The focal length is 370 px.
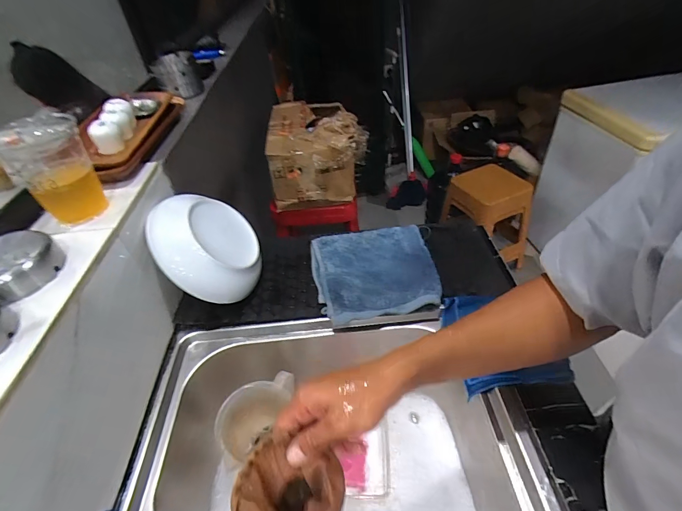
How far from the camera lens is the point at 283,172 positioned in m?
1.124

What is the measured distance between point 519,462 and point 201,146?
1.457 meters

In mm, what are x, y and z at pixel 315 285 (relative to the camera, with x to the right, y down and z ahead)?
(-44, 54, 647)

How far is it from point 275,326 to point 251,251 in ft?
0.448

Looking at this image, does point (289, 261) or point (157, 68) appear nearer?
point (289, 261)

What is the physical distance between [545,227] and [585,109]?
1.938 feet

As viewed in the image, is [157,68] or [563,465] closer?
[563,465]

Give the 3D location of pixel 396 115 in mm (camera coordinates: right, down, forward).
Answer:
(401, -1018, 2659)

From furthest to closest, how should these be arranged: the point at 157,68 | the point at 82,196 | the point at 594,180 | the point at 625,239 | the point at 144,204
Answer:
the point at 594,180
the point at 157,68
the point at 144,204
the point at 82,196
the point at 625,239

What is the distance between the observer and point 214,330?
1.987ft

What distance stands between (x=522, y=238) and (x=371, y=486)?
5.508ft

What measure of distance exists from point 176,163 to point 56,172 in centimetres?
108.5

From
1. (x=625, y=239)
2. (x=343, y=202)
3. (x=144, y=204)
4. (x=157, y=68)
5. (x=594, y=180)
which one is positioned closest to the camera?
(x=625, y=239)

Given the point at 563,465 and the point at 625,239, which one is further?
the point at 563,465

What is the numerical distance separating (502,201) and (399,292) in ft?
4.124

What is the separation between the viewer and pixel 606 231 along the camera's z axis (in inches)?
12.73

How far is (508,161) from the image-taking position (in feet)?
6.791

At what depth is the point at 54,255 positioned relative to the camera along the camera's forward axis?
445 millimetres

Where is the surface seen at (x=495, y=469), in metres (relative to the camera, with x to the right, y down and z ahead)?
(0.204, 0.284, 0.486)

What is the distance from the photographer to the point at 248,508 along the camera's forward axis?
331 millimetres

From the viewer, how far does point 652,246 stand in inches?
9.84

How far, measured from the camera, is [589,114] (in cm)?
176.9

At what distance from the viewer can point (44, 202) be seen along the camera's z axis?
480 mm
